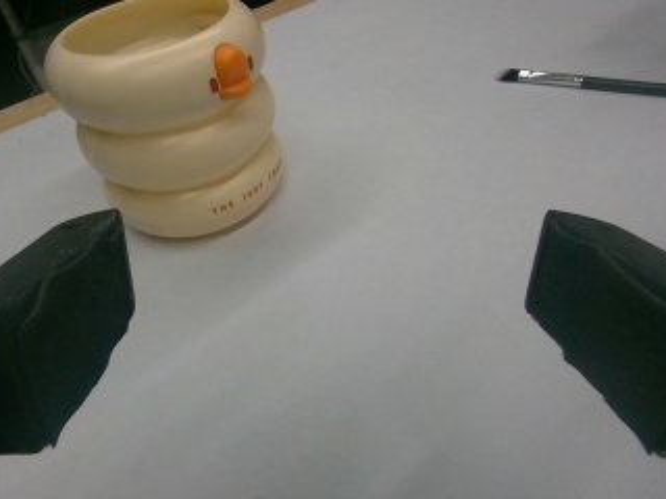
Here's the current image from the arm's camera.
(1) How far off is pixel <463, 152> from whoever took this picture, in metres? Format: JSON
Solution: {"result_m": 0.280}
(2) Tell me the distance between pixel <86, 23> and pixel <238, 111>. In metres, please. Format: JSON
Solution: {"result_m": 0.095}
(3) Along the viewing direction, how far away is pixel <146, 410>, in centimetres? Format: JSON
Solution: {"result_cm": 17.2}
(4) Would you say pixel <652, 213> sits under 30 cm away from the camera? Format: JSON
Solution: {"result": true}
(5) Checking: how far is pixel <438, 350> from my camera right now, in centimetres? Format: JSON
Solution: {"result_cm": 18.5}
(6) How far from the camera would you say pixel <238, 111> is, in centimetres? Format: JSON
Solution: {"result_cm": 20.7}
